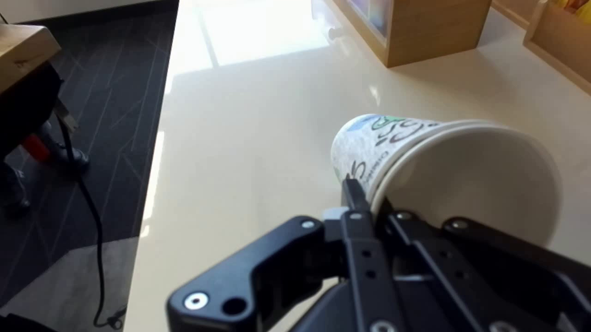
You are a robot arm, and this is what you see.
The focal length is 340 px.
depth from camera for point (330, 282)
Report lengths in centimetres. A rough figure will do.
23

Of point (176, 141) and point (522, 19), is the latter farther from the camera?
yes

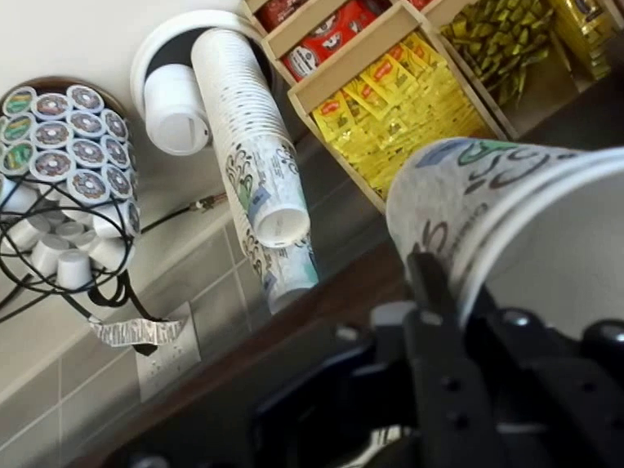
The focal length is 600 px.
depth from camera for point (52, 423)
Report lengths in centimetres. A rough figure will do.
97

Of point (545, 122) and point (214, 104), is the latter farther from the camera?
yes

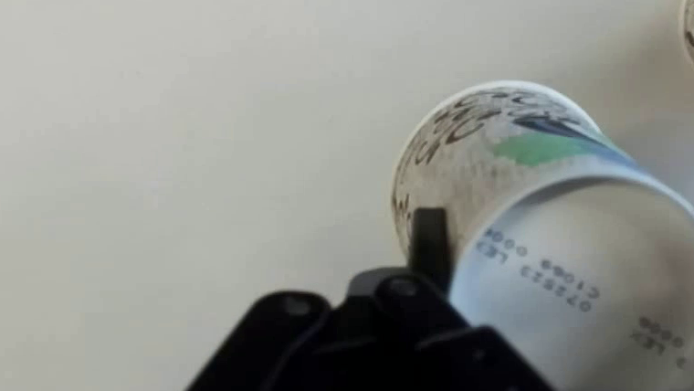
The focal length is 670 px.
depth from camera for point (26, 320)
Report lengths in centimetres. A rough figure will do.
41

Of point (334, 343) and point (192, 89), is the latter farther from the camera?
yes

